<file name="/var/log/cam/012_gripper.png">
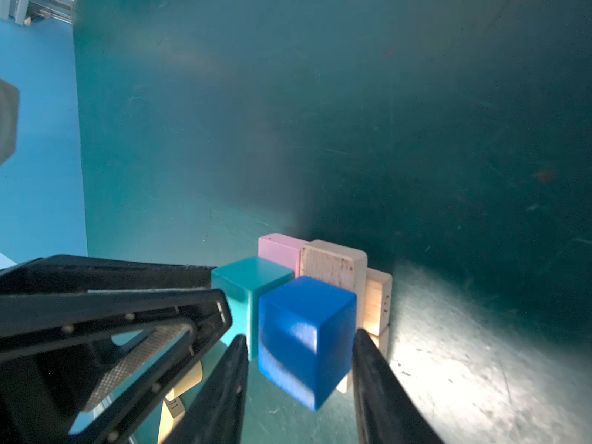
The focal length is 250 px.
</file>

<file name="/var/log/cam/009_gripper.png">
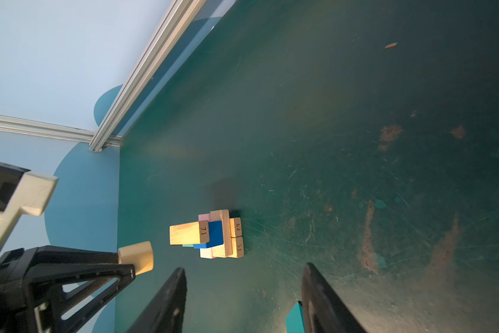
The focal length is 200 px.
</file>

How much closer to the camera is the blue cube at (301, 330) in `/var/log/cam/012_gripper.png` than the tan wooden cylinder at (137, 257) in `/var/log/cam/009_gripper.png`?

0.115 meters

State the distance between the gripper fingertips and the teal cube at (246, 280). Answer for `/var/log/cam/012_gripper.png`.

0.032 meters

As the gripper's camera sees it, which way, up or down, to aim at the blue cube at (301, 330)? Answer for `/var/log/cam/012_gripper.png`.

up

